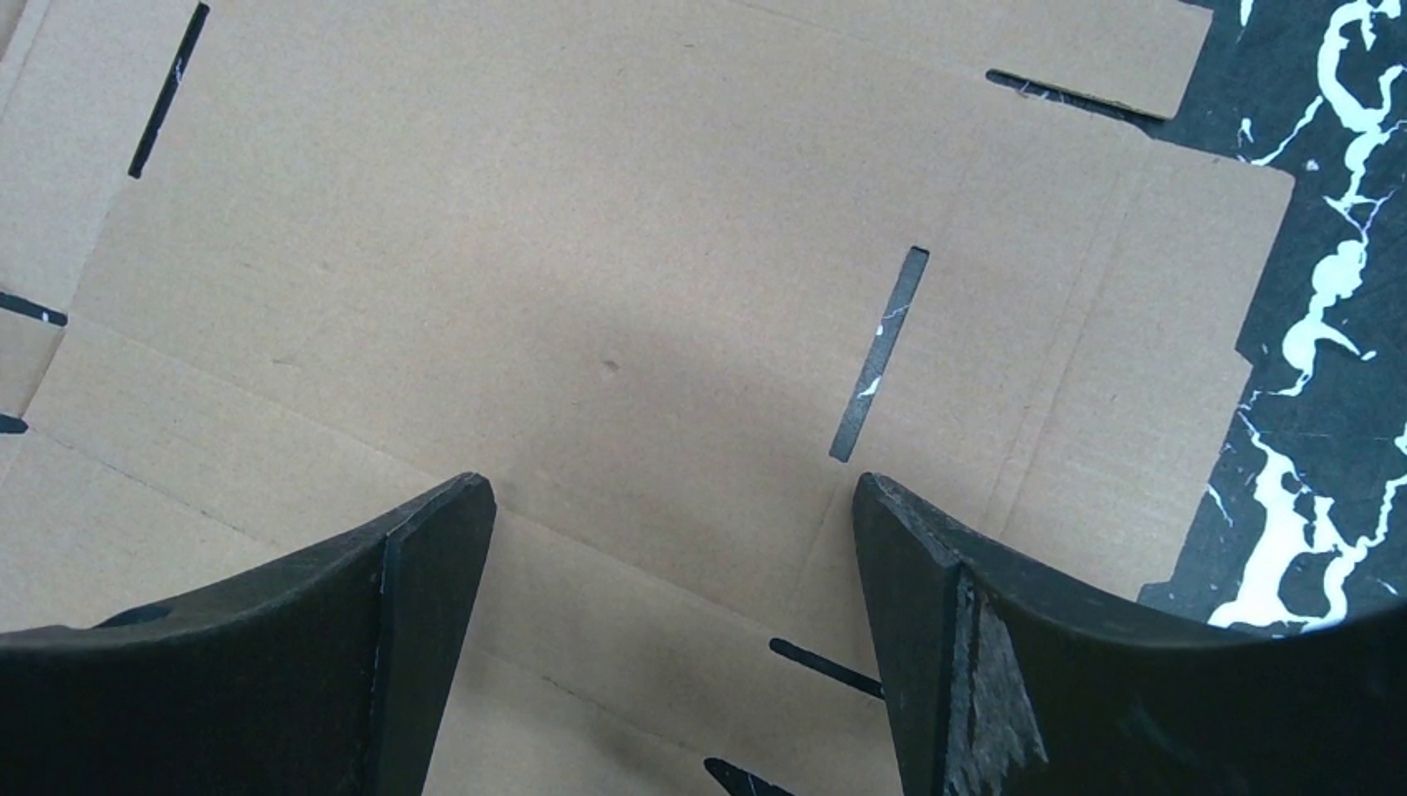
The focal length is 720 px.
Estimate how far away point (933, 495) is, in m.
0.15
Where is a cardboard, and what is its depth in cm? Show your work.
Pixel: (505, 239)
Endpoints: (34, 397), (1236, 397)
Size in the image = 1236 - 34 = 1202 px
True size ≈ 28.7 cm
Distance from the camera = focal length * true size / size in the image = 720 * 28.7 / 1202 = 17.2 cm
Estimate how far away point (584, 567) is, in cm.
16.2
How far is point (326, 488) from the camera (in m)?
0.17
